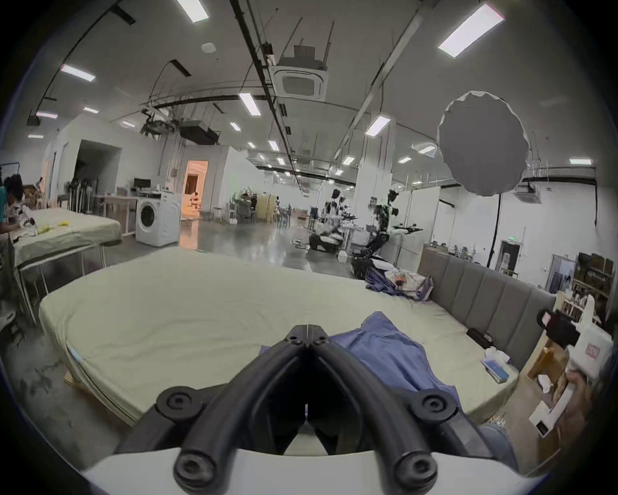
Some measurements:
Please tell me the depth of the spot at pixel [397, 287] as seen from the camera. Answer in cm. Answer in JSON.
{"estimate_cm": 119.4}
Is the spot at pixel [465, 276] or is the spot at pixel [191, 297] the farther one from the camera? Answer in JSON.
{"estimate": "spot at pixel [465, 276]"}
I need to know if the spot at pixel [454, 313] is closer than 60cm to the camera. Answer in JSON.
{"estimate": false}
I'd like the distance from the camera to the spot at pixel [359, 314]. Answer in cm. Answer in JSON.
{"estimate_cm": 80.8}
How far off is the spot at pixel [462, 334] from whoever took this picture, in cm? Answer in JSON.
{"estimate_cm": 68.0}
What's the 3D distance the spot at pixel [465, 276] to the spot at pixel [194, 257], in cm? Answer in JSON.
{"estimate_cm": 173.8}
